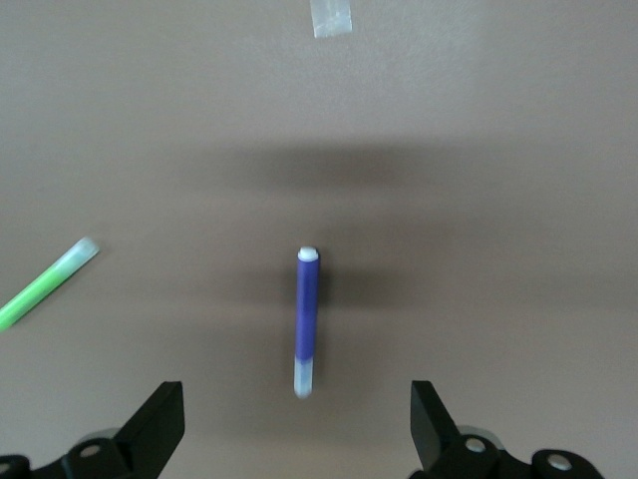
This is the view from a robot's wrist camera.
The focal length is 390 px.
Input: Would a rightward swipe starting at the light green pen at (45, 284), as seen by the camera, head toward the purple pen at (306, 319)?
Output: yes
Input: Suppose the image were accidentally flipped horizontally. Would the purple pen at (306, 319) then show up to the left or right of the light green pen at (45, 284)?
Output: left
